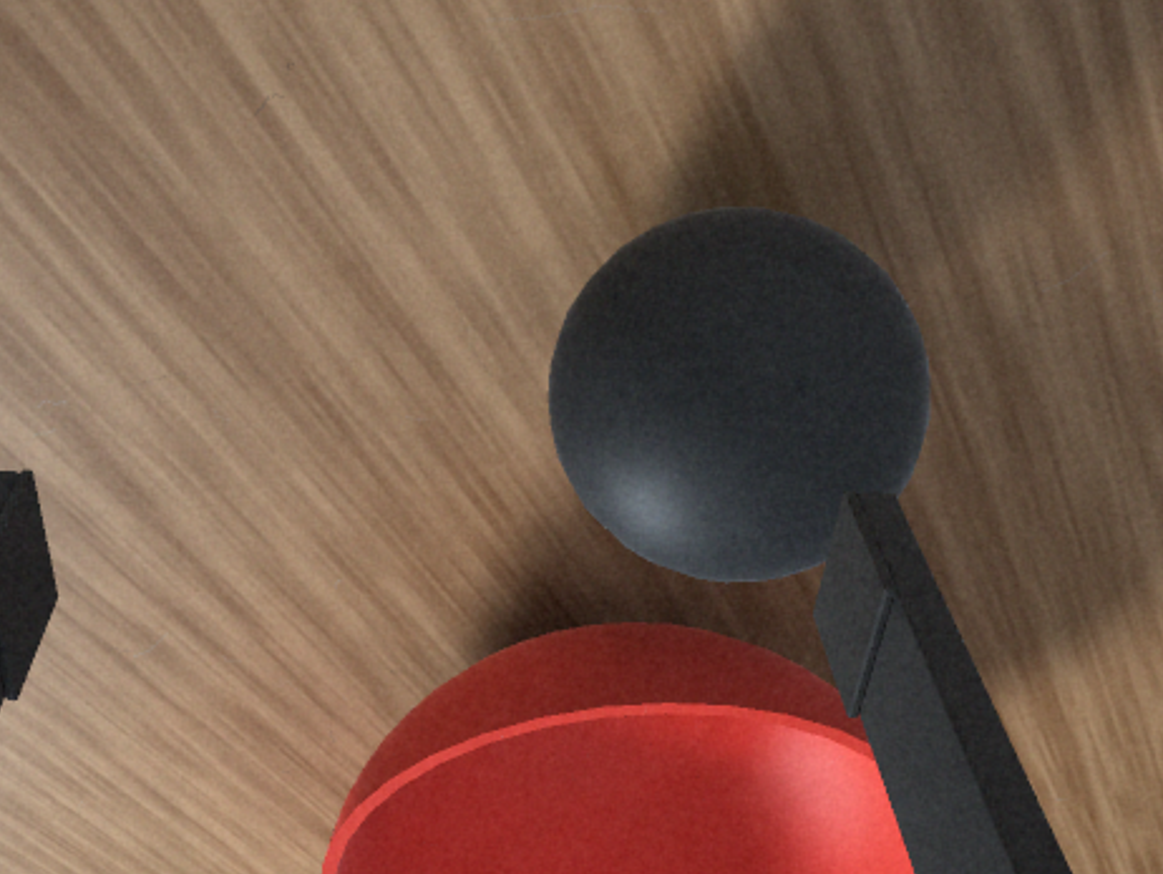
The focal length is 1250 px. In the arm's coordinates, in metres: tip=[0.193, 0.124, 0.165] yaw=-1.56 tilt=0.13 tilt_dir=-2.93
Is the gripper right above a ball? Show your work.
Ball: pixel (736, 391)
Going straight down, the gripper lands at: (436, 154)
Offset right in the image ≈ 0.040 m
Offset up in the image ≈ -0.006 m
Image right, in the arm's axes = (cos(yaw), sin(yaw)) = (cos(-1.56), sin(-1.56)) = (0.011, -1.000)
Image up, in the arm's axes = (-sin(yaw), cos(yaw)) = (1.000, 0.011)
Move = offset right · image right + offset up · image up = 0.040 · (0.011, -1.000) + (-0.006) · (1.000, 0.011) = (-0.006, -0.040) m
Target = tip + move = (0.193, 0.124) + (-0.006, -0.040) = (0.187, 0.084) m
Length of the move = √((-0.006)² + (-0.040)²) = 0.040 m
Lined up (within 0.02 m)? 0.040 ≥ 0.02, so no
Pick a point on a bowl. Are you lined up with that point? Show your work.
Bowl: pixel (618, 832)
Going straight down, the gripper lands at: (436, 154)
Offset right in the image ≈ 0.048 m
Offset up in the image ≈ -0.183 m
Image right, in the arm's axes = (cos(yaw), sin(yaw)) = (cos(-1.56), sin(-1.56)) = (0.011, -1.000)
Image up, in the arm's axes = (-sin(yaw), cos(yaw)) = (1.000, 0.011)
Move = offset right · image right + offset up · image up = 0.048 · (0.011, -1.000) + (-0.183) · (1.000, 0.011) = (-0.182, -0.050) m
Target = tip + move = (0.193, 0.124) + (-0.182, -0.050) = (0.011, 0.074) m
Length of the move = √((-0.182)² + (-0.050)²) = 0.189 m
Lined up (within 0.02 m)? 0.189 ≥ 0.02, so no
